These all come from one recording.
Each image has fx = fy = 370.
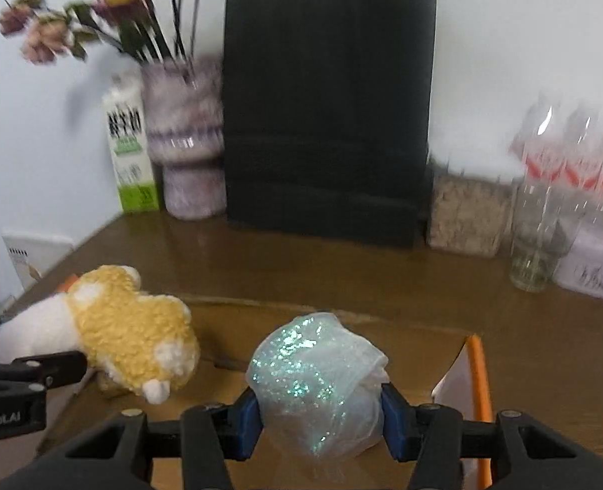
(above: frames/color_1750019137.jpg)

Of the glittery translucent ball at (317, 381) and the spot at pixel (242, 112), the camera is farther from the spot at pixel (242, 112).
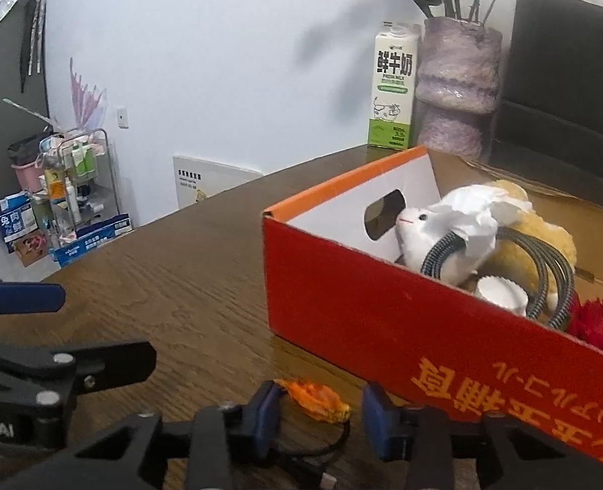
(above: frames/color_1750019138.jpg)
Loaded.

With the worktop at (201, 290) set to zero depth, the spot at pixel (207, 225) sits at ninety-two millimetres.
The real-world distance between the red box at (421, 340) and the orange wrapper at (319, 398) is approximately fifty-one millimetres.
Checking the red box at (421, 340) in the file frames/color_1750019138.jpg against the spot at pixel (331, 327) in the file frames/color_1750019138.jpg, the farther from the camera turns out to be the spot at pixel (331, 327) in the file frames/color_1750019138.jpg.
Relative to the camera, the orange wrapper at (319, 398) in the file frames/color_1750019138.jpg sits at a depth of one hundred fifty-two millimetres.
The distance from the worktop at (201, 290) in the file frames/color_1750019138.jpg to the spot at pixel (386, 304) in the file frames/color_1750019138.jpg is one hundred forty-six millimetres.
